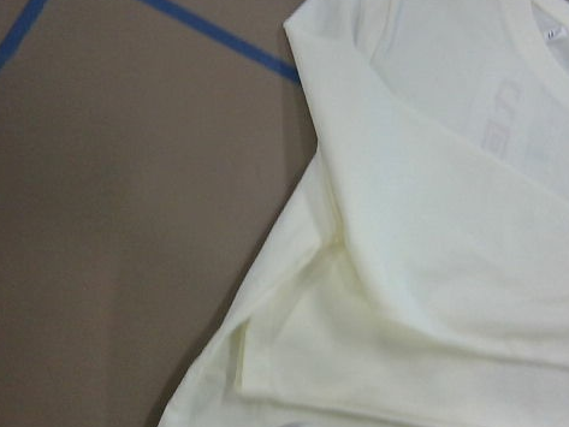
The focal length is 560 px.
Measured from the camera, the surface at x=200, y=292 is 32.7 centimetres away.
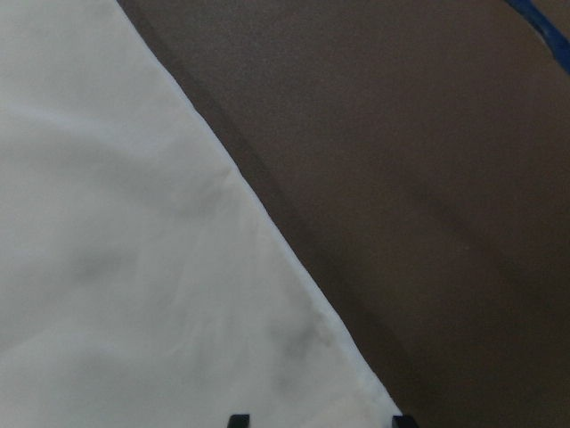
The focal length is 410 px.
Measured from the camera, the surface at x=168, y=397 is 17.2 centimetres away.
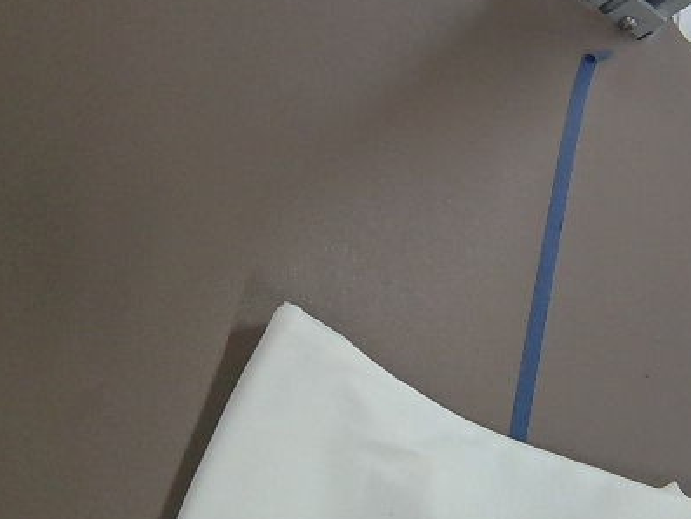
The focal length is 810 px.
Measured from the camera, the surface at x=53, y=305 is 27.2 centimetres away.
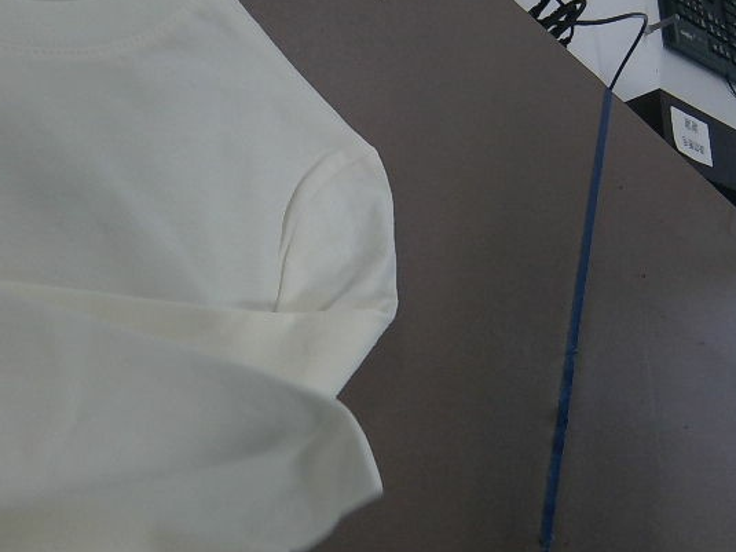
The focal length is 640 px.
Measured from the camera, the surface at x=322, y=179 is 32.7 centimetres away.
